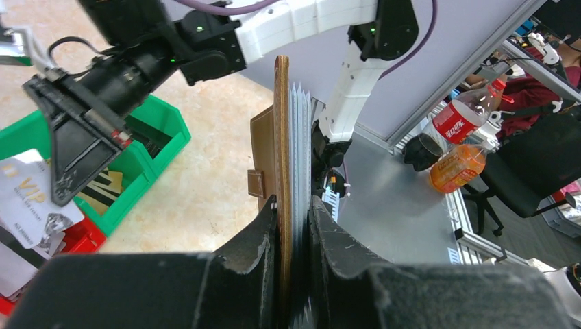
- Determine whether the spot at pixel x=31, y=110 or the spot at pixel x=369, y=224 is closer to the camera. Reply in plain English.
- The spot at pixel x=31, y=110 is closest.
- I want to know how far the spot at pixel x=325, y=164 is from the spot at pixel x=195, y=157. Answer in millimetres. Reply in plain English.
- Close to 267 millimeters.
- What is the distance between the camera and the spot at pixel x=195, y=157, in millimetres? Reply in plain English.
- It's roughly 594 millimeters from the lens.
- Depth reading at the spot at pixel x=325, y=164, in millimetres? Reply in plain English.
- Depth: 634 millimeters.
- Camera distance of the spot at pixel x=72, y=27, in millimetres? Reply in plain English.
- Its depth is about 655 millimeters.
- How far from the camera would you say the spot at pixel x=120, y=156 is, in millimetres? Reply in plain English.
- It's about 462 millimeters away.
- Find the distance between the spot at pixel x=162, y=209 and the camera. Answer in millimetres. Reply in plain English.
- Roughly 497 millimeters.
